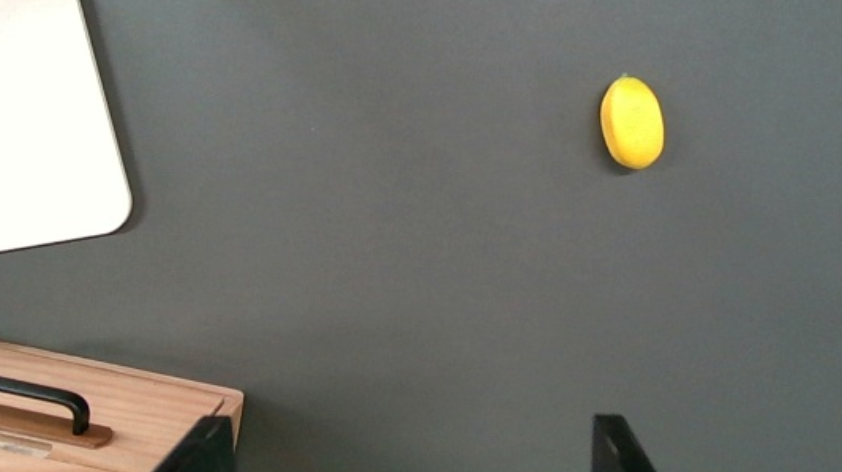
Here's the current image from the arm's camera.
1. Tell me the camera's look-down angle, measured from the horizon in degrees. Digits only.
77
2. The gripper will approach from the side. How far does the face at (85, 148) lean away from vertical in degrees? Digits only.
90
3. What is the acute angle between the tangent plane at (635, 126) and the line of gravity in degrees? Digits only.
81
